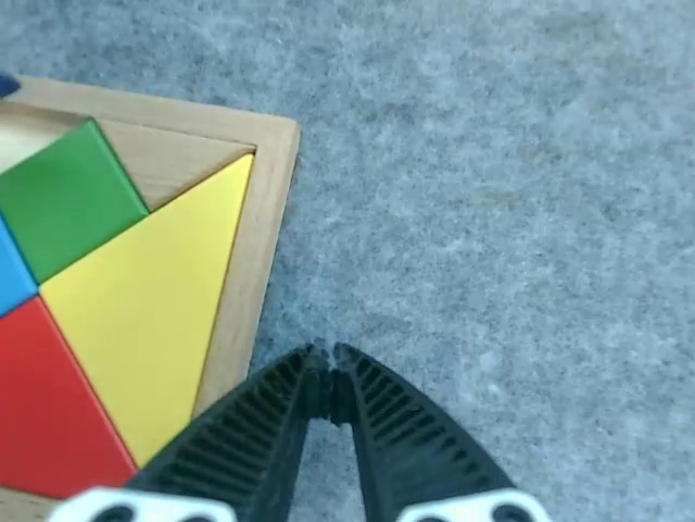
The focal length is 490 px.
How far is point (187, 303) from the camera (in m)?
0.131
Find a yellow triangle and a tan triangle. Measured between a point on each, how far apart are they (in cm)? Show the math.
Yellow triangle: pixel (134, 307), depth ≈ 13.1 cm
Tan triangle: pixel (165, 162), depth ≈ 13.9 cm
Gap in the image plane ≈ 4.0 cm
Depth gap = 13.9 − 13.1 = 0.8 cm
Straight-line distance = √(gap in the image plane² + depth gap²) = √(4.0² + 0.8²) = 4.1 cm
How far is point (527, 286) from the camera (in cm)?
14.0
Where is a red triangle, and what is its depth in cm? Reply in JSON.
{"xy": [61, 446], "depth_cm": 12.5}
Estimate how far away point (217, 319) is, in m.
0.131
